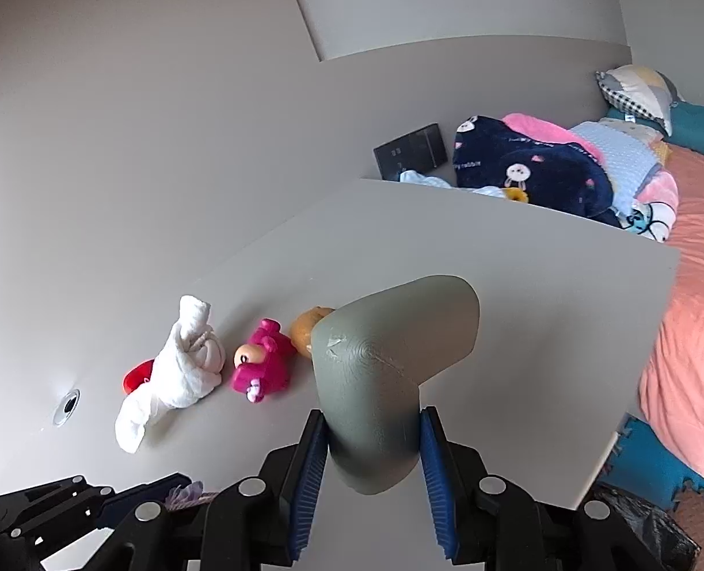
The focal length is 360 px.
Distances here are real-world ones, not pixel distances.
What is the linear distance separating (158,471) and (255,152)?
41.7cm

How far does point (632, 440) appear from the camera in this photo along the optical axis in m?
0.674

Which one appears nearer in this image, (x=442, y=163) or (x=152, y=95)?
(x=152, y=95)

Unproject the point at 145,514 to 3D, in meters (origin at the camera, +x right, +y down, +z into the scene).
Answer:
(-0.049, 0.050, 0.058)

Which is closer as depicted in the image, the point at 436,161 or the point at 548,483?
the point at 548,483

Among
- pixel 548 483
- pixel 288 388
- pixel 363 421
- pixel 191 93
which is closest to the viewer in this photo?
pixel 363 421

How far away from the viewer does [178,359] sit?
25.3 cm

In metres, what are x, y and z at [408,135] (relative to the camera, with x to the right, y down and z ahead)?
(0.101, -0.282, 0.613)

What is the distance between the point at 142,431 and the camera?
0.769 ft

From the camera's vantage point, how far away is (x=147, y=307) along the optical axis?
0.437 metres

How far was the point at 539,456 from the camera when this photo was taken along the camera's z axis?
0.500 ft

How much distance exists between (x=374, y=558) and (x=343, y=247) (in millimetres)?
318

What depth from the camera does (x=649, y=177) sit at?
0.652 m

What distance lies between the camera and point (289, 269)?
0.400 metres

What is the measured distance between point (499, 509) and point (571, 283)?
9.36 inches

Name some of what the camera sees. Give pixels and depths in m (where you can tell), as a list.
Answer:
- dark bag (642, 524)
- scrunchie (181, 492): 0.140 m

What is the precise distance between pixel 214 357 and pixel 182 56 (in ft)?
1.291

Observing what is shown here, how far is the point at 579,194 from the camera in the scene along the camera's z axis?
0.439m
